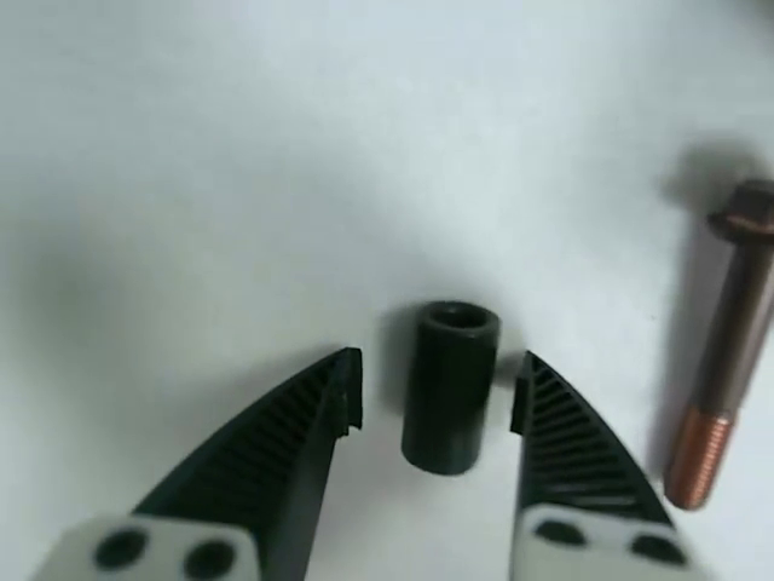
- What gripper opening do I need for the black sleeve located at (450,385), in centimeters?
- 1.8 cm
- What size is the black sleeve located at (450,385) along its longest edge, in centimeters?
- 4.0 cm
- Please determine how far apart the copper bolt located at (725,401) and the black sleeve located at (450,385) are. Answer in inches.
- 2.4 in
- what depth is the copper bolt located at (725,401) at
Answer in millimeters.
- 122 mm
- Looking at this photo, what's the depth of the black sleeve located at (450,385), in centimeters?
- 12.0 cm
